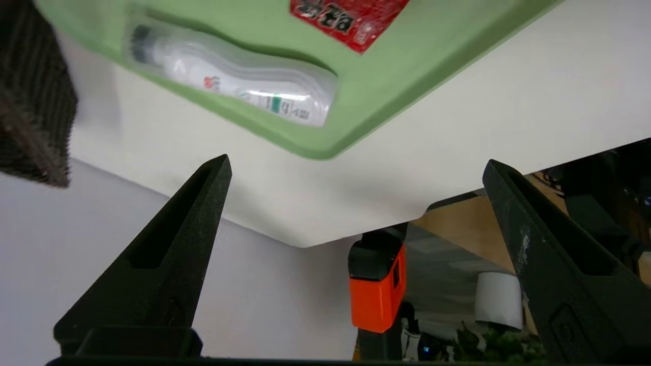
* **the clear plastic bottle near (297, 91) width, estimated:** 4 cm
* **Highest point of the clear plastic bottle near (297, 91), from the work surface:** 4 cm
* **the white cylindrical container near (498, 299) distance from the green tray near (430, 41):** 343 cm
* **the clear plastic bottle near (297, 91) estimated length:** 15 cm
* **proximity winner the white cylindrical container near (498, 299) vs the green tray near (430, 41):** the green tray
